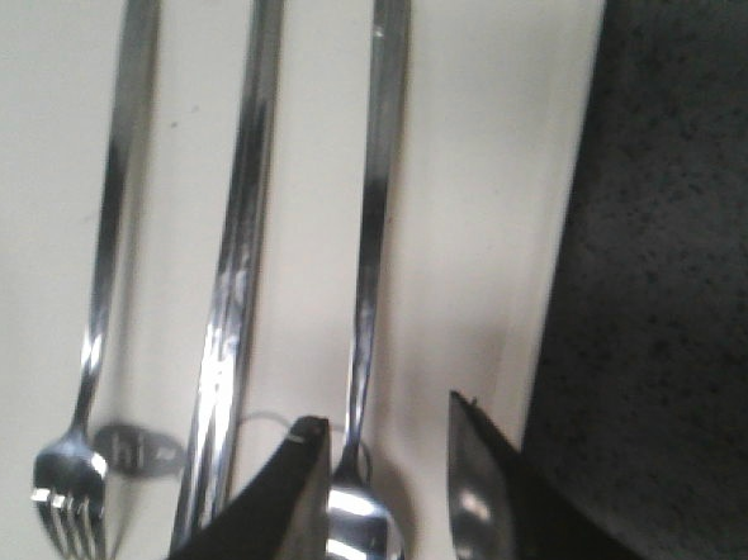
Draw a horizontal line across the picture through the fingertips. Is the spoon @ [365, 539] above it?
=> No.
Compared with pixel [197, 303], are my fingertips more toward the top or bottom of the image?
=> The fingertips are closer to the bottom edge than pixel [197, 303].
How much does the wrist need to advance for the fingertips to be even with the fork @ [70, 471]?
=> 5.4 cm ahead.
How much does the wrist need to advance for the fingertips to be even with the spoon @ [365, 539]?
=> 4.2 cm ahead.
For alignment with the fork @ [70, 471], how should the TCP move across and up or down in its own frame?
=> Move 9.4 cm to the left and 4.3 cm down.
